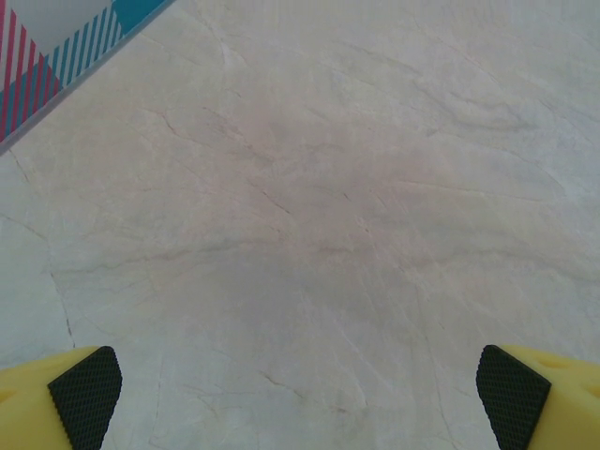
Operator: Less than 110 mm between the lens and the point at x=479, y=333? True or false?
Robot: False.
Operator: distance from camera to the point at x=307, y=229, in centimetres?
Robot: 23.6 cm.
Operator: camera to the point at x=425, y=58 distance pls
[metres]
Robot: 0.310 m.
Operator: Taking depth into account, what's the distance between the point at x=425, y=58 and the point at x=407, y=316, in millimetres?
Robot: 222 mm.
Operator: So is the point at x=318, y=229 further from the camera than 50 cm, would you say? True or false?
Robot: False.
